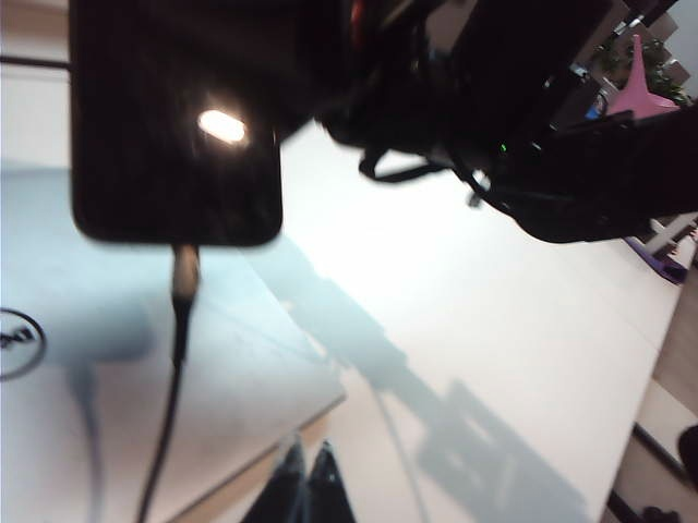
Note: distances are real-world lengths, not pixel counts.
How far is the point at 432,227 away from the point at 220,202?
42.5 cm

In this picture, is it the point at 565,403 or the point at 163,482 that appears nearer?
the point at 163,482

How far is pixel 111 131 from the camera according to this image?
18.0 centimetres

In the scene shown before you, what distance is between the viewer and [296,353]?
0.331 meters

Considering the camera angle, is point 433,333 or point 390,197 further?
point 390,197

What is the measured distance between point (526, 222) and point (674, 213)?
69 mm

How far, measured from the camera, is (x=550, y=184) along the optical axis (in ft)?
0.858

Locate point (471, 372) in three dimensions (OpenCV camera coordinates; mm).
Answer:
(102, 98, 445)

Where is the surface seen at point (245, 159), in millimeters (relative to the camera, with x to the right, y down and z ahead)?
(-48, -44, 211)

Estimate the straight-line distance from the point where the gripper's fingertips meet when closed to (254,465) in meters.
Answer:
0.203

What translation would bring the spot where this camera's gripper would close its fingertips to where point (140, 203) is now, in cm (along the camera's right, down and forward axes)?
(-7.1, -6.0, 8.8)

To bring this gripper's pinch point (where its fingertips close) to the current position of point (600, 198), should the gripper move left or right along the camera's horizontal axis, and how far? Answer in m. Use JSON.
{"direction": "right", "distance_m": 0.132}

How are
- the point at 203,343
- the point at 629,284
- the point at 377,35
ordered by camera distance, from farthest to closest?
the point at 629,284 > the point at 203,343 > the point at 377,35

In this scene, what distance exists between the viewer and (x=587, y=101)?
0.263 m

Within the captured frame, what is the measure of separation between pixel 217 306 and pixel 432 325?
0.215 m

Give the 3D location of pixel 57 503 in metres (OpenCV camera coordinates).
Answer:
(-0.126, 0.101, 0.207)

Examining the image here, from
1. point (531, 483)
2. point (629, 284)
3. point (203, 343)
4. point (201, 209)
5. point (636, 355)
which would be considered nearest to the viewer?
point (201, 209)

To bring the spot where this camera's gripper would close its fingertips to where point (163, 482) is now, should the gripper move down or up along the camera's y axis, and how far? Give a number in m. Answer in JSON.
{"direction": "down", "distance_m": 0.066}

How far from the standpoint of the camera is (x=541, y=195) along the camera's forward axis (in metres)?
0.264

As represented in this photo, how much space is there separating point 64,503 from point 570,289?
2.099 feet

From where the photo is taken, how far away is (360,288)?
0.444 m

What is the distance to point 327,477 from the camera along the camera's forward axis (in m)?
0.084

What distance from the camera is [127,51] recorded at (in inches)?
7.42

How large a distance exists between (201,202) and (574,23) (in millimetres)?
190

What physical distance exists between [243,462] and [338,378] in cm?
10.8

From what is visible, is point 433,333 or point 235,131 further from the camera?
point 433,333

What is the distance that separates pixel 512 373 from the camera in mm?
476
